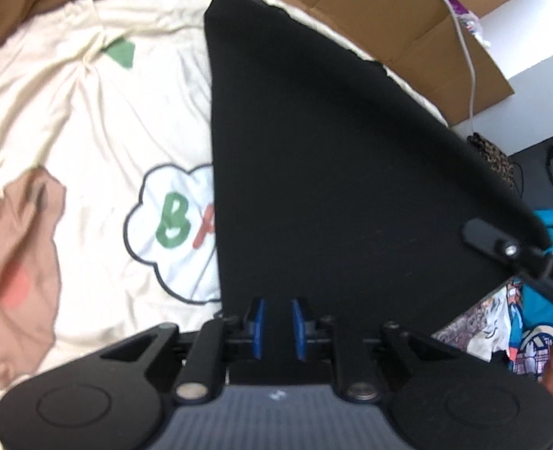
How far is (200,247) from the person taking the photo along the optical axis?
0.22 meters

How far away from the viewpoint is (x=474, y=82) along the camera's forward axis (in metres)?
0.45

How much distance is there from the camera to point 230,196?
0.24m

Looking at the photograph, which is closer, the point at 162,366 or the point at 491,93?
the point at 162,366

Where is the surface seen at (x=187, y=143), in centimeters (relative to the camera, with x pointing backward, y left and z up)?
(-23.7, 7.7, 7.1)

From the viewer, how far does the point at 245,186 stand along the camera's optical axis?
9.49 inches

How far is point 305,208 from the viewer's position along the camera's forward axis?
24.1 cm

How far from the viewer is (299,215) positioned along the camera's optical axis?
240 mm

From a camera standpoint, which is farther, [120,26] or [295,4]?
[295,4]

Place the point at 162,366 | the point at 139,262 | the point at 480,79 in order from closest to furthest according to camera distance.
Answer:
the point at 162,366 < the point at 139,262 < the point at 480,79

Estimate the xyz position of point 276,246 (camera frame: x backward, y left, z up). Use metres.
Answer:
(-0.232, 0.000, -0.017)

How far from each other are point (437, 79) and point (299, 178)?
500 millimetres

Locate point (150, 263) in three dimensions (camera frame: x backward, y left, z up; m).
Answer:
(-0.194, 0.092, -0.027)

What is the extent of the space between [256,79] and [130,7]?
0.656 ft

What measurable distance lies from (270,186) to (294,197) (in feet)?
0.07

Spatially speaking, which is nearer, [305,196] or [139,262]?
[139,262]

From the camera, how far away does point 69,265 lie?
167mm

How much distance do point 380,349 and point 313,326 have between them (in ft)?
0.09

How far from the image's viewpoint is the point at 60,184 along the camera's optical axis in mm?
179

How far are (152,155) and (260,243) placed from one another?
118 mm

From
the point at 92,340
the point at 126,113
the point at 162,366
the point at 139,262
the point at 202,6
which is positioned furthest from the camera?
the point at 202,6

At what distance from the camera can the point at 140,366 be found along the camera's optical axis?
6.2 centimetres

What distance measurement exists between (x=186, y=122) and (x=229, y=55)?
101 mm
